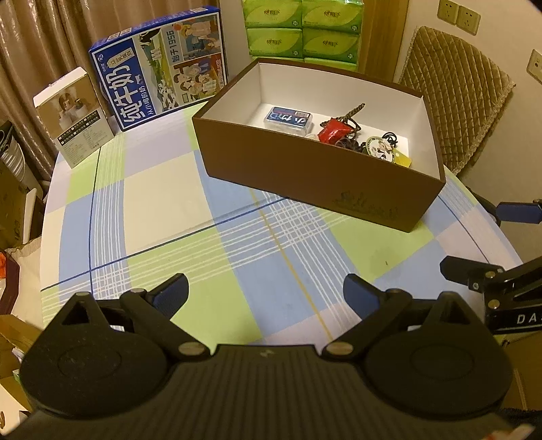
**Along the viewing direction, how far away is the point at (370,344)? Roughly is fine.**
6 centimeters

**Given the point at (348,346) and the point at (162,180), return the one farther from the camera.**
the point at (162,180)

**Now find how far the point at (126,382) is from the checked counter located at (163,203). Roughly is fine.**
35 centimeters

